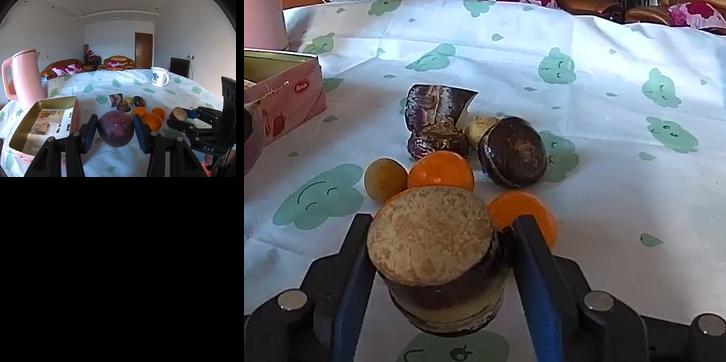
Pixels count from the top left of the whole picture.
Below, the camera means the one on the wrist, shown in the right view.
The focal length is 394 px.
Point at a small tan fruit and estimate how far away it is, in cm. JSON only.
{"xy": [384, 179], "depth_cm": 21.5}
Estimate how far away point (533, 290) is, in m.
0.086
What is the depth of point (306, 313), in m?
0.072
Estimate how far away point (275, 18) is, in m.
0.475
